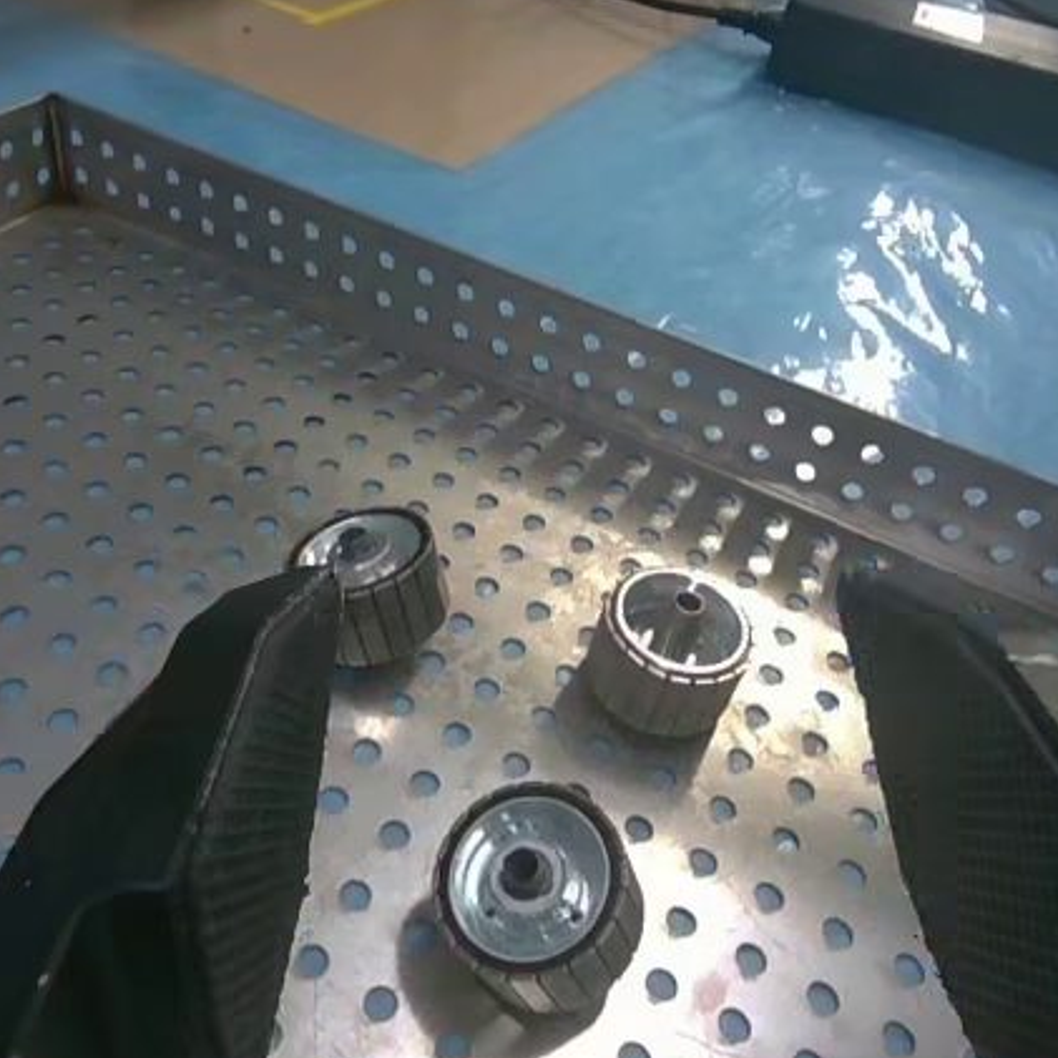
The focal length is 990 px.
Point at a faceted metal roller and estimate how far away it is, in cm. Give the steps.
Pixel: (539, 895)
Edge pixels: (462, 816), (620, 974)
Span in pixels = √((620 - 462)² + (974 - 816)²) = 223 px
Real span ≈ 3.9 cm
Depth = focal length × real span / span in pixels = 990 × 3.9 / 223 = 17.3 cm
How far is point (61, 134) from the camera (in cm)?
36.4
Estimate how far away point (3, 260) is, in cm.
34.2
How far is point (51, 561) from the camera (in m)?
0.243
